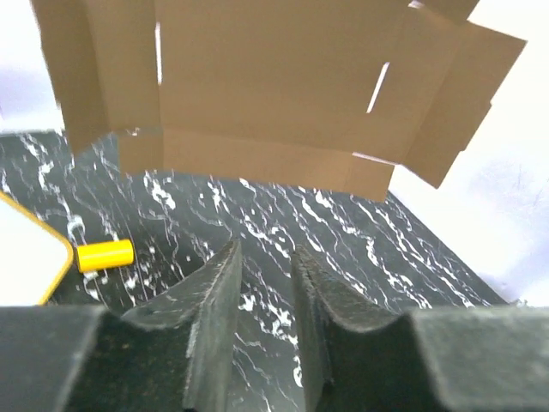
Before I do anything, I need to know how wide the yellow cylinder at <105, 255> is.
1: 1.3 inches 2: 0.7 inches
1
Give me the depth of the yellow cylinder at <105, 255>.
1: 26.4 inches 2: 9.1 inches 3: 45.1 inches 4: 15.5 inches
4
